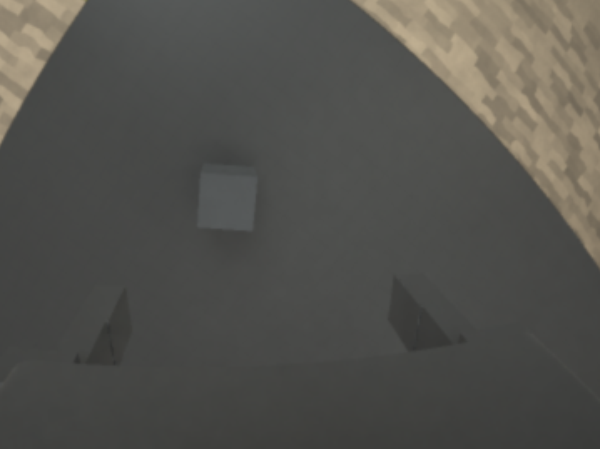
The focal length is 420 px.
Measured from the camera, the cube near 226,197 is 253mm away.
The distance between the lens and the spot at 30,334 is 296mm.
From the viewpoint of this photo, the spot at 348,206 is 304mm away.
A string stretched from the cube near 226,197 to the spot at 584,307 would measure 392mm.
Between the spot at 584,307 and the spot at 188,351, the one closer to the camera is the spot at 188,351.
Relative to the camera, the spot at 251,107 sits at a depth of 272mm.
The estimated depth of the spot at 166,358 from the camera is 320mm.
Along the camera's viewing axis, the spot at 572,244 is 355mm out.
